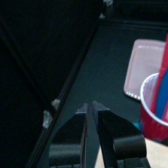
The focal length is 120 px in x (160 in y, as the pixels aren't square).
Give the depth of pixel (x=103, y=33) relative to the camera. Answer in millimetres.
539

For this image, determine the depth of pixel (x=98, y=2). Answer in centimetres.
56.2

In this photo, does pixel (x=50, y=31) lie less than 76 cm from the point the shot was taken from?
Yes.

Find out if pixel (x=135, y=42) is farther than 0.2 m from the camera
Yes.

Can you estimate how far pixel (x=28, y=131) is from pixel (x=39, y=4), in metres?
0.230

